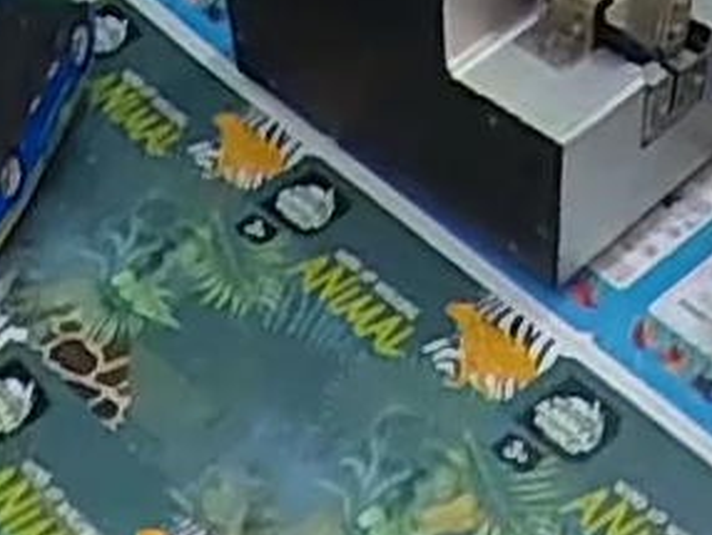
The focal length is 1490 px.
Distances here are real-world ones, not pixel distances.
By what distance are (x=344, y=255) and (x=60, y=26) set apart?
15.7 centimetres

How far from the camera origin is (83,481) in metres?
0.518

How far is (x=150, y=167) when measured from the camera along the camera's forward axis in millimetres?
618

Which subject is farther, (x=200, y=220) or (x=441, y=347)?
(x=200, y=220)

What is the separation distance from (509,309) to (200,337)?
0.116 meters

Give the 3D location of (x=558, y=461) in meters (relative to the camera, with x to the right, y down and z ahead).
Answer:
(0.069, 0.066, 0.509)

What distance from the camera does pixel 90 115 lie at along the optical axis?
2.143 ft

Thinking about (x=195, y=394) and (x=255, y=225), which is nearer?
(x=195, y=394)

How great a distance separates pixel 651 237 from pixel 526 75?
93 mm

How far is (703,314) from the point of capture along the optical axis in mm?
543

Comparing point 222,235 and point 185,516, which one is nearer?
point 185,516

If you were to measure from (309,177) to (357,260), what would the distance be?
0.051 metres

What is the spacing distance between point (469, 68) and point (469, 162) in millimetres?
41

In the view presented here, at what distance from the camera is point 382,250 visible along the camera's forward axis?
58.3 centimetres

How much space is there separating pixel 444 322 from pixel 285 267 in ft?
0.233

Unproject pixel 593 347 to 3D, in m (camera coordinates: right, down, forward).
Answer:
(0.087, 0.029, 0.540)

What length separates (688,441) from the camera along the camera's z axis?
0.513 m

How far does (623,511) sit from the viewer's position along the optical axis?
49.4 cm

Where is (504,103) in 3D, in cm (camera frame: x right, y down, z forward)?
(5.2, -5.7, 51.5)

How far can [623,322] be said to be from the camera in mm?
544

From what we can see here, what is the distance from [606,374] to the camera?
53.2 cm
